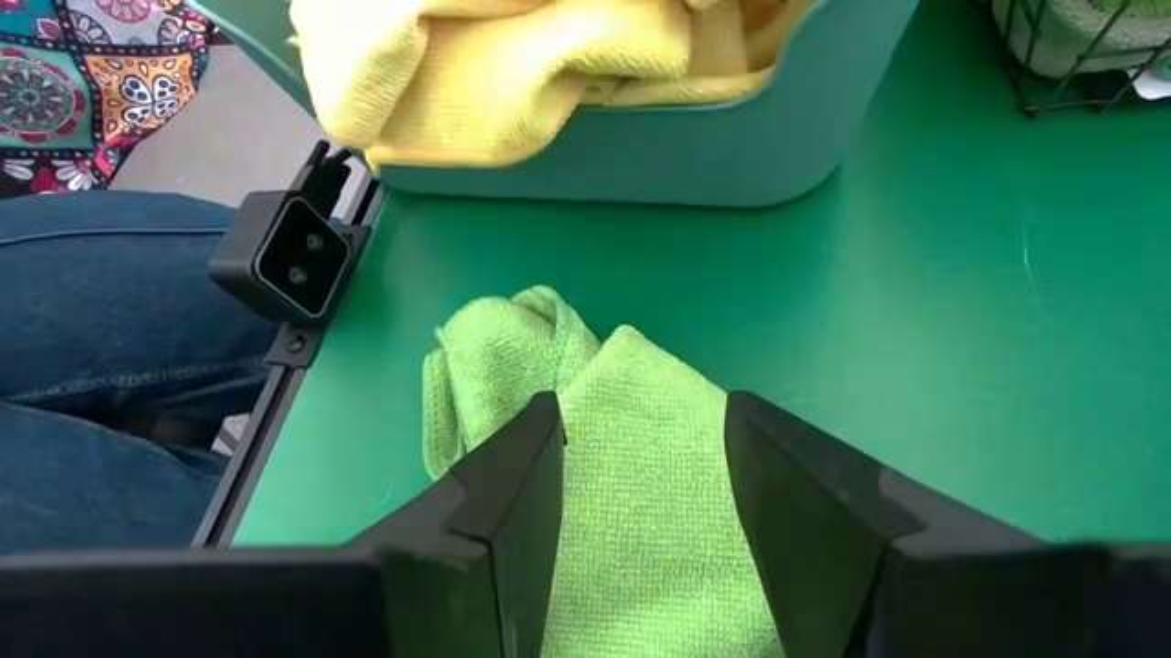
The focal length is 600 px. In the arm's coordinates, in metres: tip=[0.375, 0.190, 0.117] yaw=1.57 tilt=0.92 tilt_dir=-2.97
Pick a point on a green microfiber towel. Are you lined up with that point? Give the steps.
Green microfiber towel: pixel (655, 583)
Going straight down, the gripper lands at: (680, 536)
Gap right in the image ≈ -0.009 m
Gap up in the image ≈ -0.013 m
Image right, in the arm's axes = (cos(yaw), sin(yaw)) = (cos(1.57), sin(1.57)) = (0.001, 1.000)
Image up, in the arm's axes = (-sin(yaw), cos(yaw)) = (-1.000, 0.001)
Move = gap right × image right + gap up × image up = -0.009 × (0.001, 1.000) + (-0.013) × (-1.000, 0.001) = (0.013, -0.009) m
Goal = tip + move = (0.375, 0.190) + (0.013, -0.009) = (0.388, 0.181) m
Distance to move = √(0.013² + (-0.009)²) = 0.016 m
Lined up (within 0.02 m)? 0.016 < 0.02, so yes
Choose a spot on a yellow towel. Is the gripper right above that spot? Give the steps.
Yellow towel: pixel (449, 81)
Going straight down, the gripper lands at: (680, 536)
Gap right in the image ≈ -0.064 m
Gap up in the image ≈ 0.144 m
Image right, in the arm's axes = (cos(yaw), sin(yaw)) = (cos(1.57), sin(1.57)) = (0.001, 1.000)
Image up, in the arm's axes = (-sin(yaw), cos(yaw)) = (-1.000, 0.001)
Move = gap right × image right + gap up × image up = -0.064 × (0.001, 1.000) + 0.144 × (-1.000, 0.001) = (-0.144, -0.064) m
Goal = tip + move = (0.375, 0.190) + (-0.144, -0.064) = (0.231, 0.126) m
Distance to move = √((-0.144)² + (-0.064)²) = 0.158 m
Lined up (within 0.02 m)? 0.158 ≥ 0.02, so no
